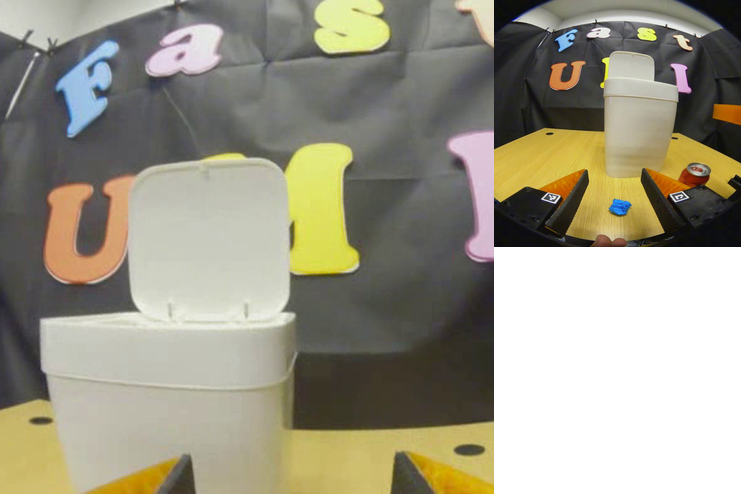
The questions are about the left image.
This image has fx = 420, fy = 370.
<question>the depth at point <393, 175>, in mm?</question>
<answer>about 753 mm</answer>
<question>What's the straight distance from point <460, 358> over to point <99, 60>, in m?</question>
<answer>about 1.379 m</answer>
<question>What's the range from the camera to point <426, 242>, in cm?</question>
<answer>about 69.7 cm</answer>
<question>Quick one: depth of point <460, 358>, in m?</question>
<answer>about 0.647 m</answer>
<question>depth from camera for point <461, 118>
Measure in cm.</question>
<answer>about 71.6 cm</answer>
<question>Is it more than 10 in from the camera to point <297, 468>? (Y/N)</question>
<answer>Y</answer>
